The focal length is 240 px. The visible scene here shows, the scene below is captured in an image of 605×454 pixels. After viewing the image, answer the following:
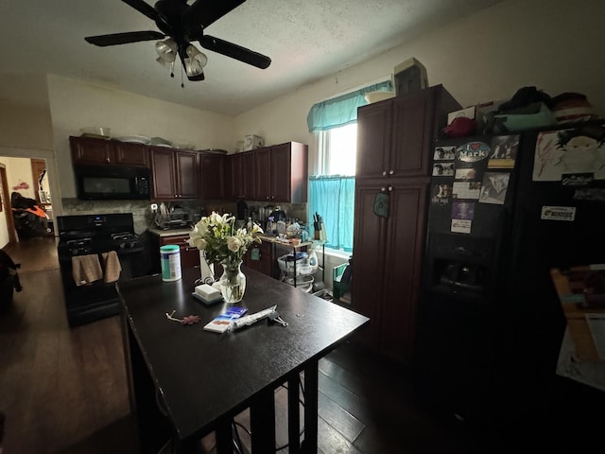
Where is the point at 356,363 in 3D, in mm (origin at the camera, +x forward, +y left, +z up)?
(2002, -448, -1126)

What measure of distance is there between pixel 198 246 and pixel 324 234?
192 centimetres

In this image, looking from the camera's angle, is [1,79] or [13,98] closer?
[1,79]

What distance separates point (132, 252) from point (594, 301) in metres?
3.78

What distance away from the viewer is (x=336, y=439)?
1.39 meters

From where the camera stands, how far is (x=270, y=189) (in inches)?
134

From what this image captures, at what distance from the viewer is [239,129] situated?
4.45 meters

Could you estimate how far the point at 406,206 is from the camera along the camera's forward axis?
1.82m

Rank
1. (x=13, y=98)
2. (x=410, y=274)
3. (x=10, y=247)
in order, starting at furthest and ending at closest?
(x=10, y=247)
(x=13, y=98)
(x=410, y=274)

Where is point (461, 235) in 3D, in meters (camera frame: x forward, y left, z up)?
(1.42, -0.93, -0.05)

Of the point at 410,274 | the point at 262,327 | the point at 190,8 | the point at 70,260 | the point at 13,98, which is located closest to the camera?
the point at 262,327

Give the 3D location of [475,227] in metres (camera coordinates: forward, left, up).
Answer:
(1.37, -0.98, 0.00)

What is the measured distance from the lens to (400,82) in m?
1.81

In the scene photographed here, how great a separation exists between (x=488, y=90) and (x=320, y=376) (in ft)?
8.45

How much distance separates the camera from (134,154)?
328 cm

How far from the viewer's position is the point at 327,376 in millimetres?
1869

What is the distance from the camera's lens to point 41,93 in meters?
3.50

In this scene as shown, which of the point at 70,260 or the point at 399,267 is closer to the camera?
the point at 399,267

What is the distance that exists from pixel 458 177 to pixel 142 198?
373 centimetres

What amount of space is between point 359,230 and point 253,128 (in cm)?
292

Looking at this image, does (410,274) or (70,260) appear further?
(70,260)

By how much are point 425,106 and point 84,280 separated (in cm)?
354

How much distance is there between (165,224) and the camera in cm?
359
